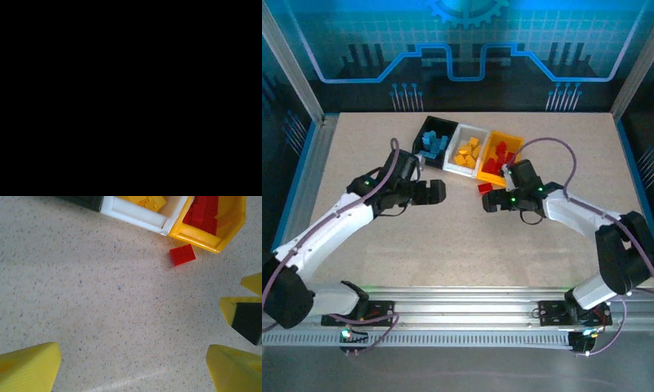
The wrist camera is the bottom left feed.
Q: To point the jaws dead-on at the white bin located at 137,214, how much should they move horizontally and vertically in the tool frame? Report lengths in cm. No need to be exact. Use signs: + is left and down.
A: [0, -7]
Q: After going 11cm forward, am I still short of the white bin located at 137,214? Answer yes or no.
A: Yes.
